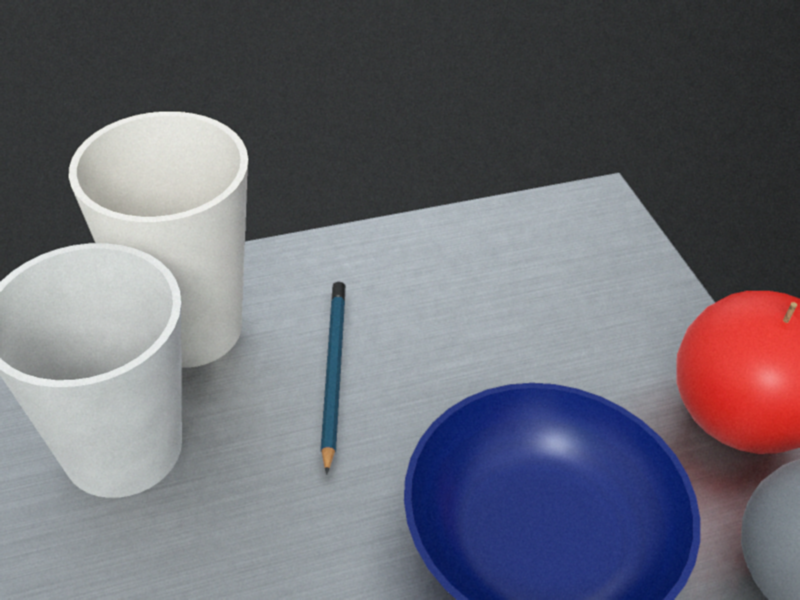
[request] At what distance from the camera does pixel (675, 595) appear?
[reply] Maybe 35.9 cm.
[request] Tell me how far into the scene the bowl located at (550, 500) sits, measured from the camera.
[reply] Close to 41.6 cm.
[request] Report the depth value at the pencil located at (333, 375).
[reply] The pencil located at (333, 375) sits about 45.6 cm away.
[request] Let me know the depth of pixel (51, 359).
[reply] The depth is 40.7 cm.
